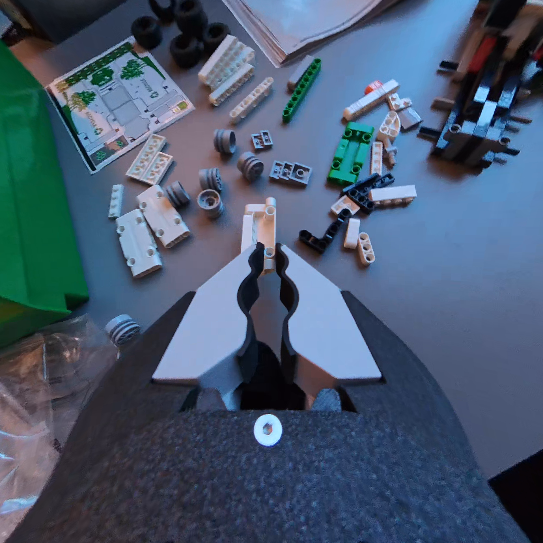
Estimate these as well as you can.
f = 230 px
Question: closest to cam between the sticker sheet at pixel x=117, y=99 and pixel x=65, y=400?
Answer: When the sticker sheet at pixel x=117, y=99 and pixel x=65, y=400 are compared by distance to the camera, the closer is pixel x=65, y=400.

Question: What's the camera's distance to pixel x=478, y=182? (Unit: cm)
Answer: The estimated depth of pixel x=478, y=182 from the camera is 17.4 centimetres.

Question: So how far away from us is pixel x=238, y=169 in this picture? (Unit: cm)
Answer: Measured from the camera, pixel x=238, y=169 is 18.9 centimetres away.

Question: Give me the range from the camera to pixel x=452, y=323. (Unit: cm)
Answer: The range from the camera to pixel x=452, y=323 is 15.2 centimetres.

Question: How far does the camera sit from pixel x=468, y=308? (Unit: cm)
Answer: The photo places pixel x=468, y=308 at a depth of 15.3 centimetres.

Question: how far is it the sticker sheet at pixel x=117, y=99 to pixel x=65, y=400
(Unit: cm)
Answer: Measured point to point, the sticker sheet at pixel x=117, y=99 and pixel x=65, y=400 are 28.1 centimetres apart.

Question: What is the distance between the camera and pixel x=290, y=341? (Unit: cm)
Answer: Relative to the camera, pixel x=290, y=341 sits at a depth of 7.5 centimetres.

